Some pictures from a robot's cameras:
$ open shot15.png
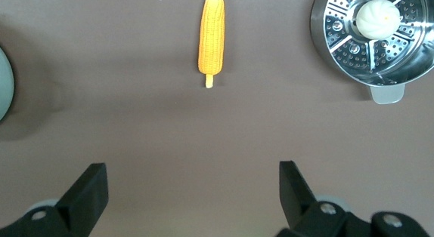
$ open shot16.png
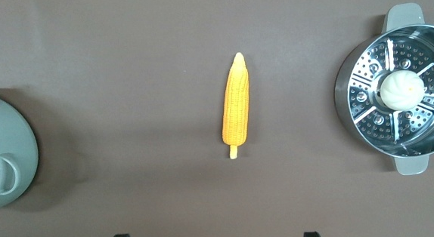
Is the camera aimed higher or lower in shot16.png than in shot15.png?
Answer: higher
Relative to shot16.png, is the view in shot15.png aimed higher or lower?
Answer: lower
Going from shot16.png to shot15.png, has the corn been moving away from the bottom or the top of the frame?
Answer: the bottom
